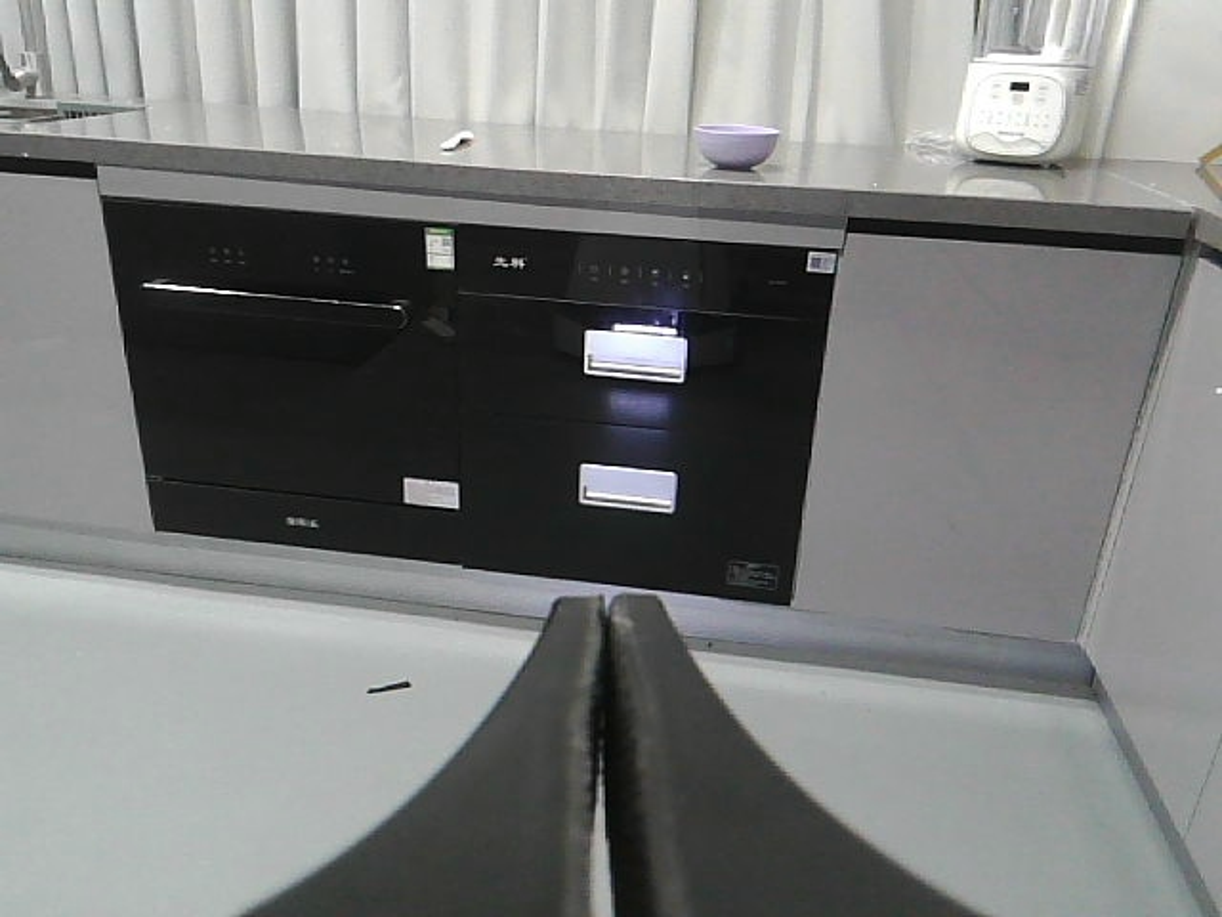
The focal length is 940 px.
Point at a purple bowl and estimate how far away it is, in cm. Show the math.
Pixel: (745, 148)
Opposite edges: (699, 147), (774, 147)
Apparent span = 774 − 699 = 75 px
Physical span ≈ 11.7 cm
Depth = focal length × physical span / apparent span = 940 × 11.7 / 75 = 146.6 cm
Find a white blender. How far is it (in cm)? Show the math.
Pixel: (1033, 123)
Opposite edges: (969, 66), (1089, 87)
Apparent span = √((1089 − 969)² + (87 − 66)²) = 122 px
Physical span ≈ 20.0 cm
Depth = focal length × physical span / apparent span = 940 × 20.0 / 122 = 154.1 cm
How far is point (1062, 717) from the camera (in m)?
1.555
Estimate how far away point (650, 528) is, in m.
1.615
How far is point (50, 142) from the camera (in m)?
1.508
